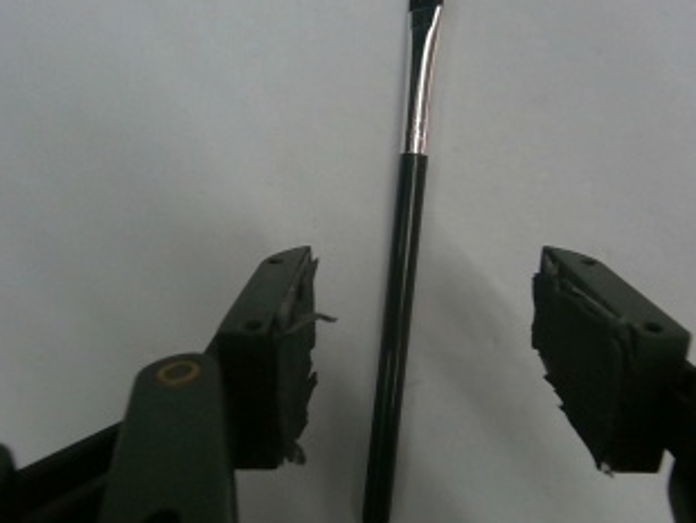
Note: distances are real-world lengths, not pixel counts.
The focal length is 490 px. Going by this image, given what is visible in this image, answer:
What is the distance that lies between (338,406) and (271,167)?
0.222 feet

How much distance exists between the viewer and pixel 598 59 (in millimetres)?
130

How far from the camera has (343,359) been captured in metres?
0.134

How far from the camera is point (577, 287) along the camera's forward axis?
0.275 ft

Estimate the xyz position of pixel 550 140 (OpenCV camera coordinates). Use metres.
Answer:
(0.056, -0.033, 0.130)

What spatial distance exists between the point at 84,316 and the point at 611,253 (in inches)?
5.73

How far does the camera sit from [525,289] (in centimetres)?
13.1

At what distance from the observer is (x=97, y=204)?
0.452 ft

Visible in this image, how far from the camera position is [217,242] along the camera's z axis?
136 millimetres

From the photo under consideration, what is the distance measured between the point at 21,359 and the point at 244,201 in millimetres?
75

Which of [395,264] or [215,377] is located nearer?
[215,377]

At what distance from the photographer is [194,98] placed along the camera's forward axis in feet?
0.447

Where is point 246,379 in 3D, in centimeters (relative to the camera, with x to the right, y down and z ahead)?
(-1.5, 1.7, 7.3)

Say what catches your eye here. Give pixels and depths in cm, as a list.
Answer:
- untouched brush (406,273): 12.9 cm

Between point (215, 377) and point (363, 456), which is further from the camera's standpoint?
point (363, 456)

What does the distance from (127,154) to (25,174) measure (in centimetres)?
2.8

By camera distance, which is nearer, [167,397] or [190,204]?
[167,397]

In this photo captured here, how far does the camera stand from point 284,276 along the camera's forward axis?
9.0 centimetres
